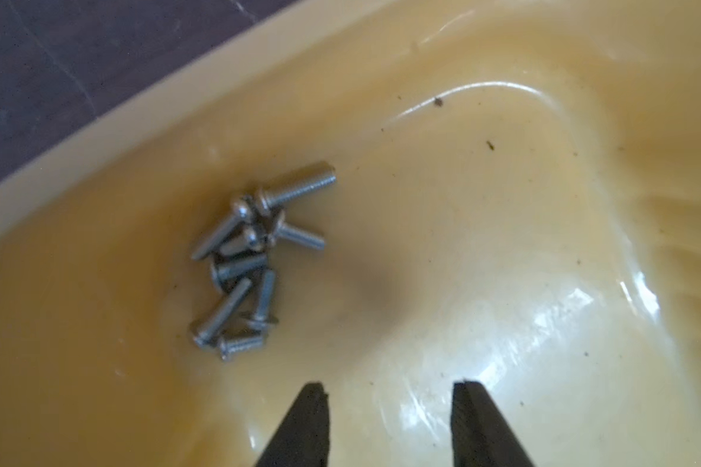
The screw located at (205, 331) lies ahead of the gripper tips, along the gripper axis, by 2.7 cm.
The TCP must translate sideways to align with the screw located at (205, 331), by 5.5 cm to the left.
